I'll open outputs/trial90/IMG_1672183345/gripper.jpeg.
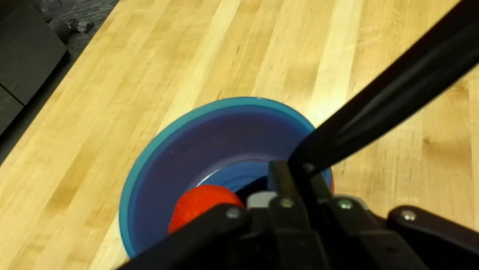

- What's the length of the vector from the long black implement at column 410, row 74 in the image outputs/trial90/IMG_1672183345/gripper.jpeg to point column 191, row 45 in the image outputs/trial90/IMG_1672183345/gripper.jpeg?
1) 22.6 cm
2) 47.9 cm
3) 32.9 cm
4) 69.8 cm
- 3
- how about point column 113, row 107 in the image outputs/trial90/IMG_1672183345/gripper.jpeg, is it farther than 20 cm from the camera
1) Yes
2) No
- 1
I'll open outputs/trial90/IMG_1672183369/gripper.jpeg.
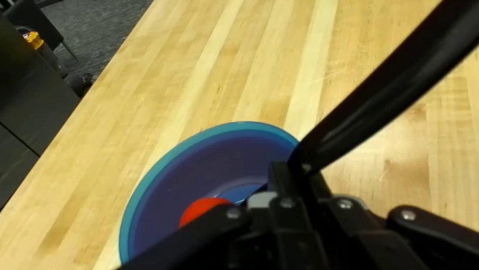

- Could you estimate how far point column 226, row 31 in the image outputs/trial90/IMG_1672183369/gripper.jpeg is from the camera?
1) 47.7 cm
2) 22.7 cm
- 1
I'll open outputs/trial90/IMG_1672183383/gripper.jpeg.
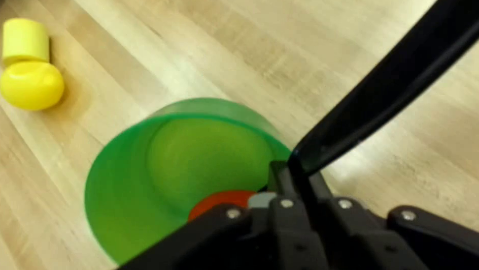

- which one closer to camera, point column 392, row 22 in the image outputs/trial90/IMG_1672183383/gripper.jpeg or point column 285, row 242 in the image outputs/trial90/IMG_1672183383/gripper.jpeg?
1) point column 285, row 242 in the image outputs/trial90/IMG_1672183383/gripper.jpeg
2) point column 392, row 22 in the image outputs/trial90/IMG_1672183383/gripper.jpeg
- 1
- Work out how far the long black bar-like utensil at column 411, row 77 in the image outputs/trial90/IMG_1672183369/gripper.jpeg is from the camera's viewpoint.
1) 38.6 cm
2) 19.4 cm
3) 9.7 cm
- 3
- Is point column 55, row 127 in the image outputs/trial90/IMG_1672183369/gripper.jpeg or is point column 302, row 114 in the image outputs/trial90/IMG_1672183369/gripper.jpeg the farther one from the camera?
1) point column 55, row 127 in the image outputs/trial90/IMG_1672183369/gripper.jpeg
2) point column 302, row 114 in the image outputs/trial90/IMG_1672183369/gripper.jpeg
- 1
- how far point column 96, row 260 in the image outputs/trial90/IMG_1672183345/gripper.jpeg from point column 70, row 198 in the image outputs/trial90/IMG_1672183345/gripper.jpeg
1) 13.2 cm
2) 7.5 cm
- 2
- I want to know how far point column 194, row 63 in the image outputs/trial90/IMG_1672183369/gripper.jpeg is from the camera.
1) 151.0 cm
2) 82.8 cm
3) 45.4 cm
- 3
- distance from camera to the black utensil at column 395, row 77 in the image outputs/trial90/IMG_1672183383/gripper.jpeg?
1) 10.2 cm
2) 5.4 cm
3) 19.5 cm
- 1
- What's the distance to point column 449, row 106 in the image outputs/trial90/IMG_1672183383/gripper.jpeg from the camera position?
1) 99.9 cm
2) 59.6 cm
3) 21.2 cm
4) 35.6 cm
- 3
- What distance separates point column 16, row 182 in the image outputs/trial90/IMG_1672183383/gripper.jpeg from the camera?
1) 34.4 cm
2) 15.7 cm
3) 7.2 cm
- 1
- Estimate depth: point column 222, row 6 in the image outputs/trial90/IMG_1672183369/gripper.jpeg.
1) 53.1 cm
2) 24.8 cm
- 1
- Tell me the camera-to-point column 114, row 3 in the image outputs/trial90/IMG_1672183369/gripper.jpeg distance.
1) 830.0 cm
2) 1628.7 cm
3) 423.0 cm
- 3
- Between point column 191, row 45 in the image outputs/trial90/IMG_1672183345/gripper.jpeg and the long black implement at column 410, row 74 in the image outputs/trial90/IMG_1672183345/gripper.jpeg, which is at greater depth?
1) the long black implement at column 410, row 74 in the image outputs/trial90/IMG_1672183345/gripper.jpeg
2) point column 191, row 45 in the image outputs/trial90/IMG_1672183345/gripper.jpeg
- 2
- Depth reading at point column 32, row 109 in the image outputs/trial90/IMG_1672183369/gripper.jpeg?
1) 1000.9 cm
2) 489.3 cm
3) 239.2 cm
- 3
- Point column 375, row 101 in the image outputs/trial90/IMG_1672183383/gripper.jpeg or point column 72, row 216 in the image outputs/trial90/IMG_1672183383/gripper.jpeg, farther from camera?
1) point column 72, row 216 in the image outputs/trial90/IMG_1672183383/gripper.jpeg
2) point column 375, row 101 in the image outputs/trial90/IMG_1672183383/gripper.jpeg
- 1
